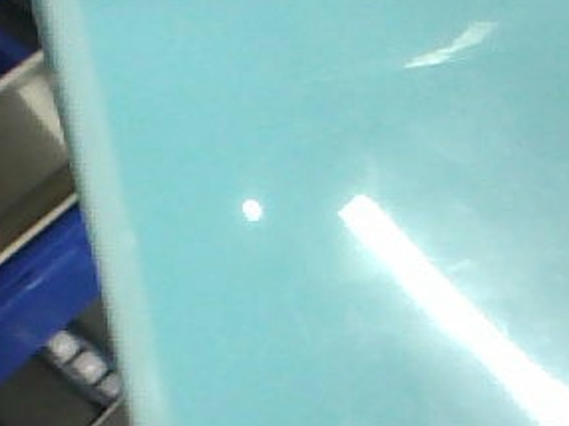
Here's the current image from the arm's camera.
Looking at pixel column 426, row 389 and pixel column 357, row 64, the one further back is pixel column 357, row 64.
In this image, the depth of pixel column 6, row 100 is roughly 399mm.
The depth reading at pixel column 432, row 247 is 214mm.
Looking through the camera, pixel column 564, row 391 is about 208mm away.
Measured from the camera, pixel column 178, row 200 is 202mm away.
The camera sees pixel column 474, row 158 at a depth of 227mm.
